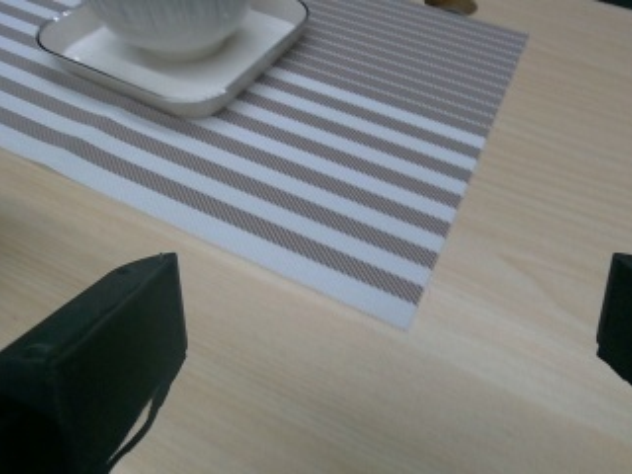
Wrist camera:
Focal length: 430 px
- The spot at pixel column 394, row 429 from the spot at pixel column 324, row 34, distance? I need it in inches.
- 11.8in
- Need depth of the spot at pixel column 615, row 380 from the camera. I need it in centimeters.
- 18.3cm
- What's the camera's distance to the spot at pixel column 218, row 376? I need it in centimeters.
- 18.8cm
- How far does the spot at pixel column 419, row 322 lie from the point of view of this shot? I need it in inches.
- 7.9in
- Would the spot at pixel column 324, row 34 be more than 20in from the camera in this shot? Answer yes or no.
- No
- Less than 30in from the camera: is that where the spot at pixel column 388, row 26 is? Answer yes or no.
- Yes
